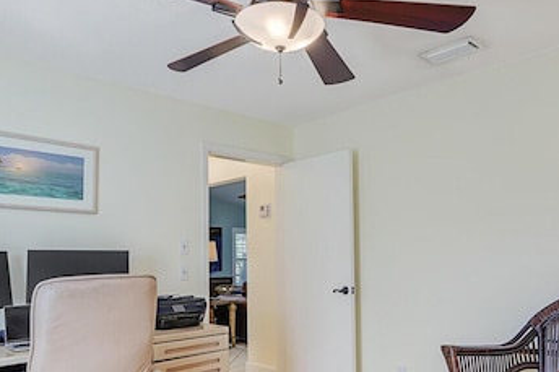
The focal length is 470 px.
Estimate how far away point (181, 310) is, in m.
2.898
